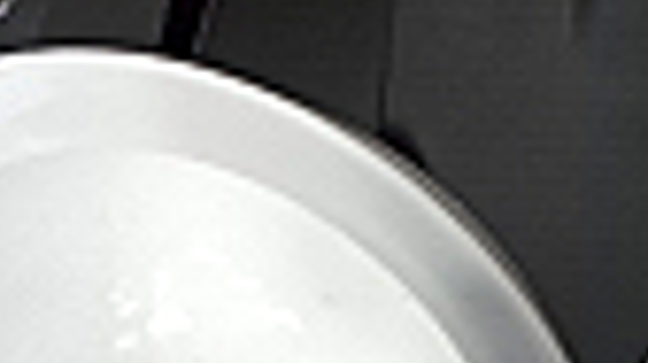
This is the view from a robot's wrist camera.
In the real scene, pixel column 227, row 96 and pixel column 327, row 343 are separated by 0.051 meters, point to point.
The range from the camera to pixel column 258, row 297 is 0.145 meters.
The range from the camera to pixel column 189, row 27 is 0.603 meters.
The direct distance between pixel column 513, row 281 and pixel column 189, row 27 works out to 0.523 meters.
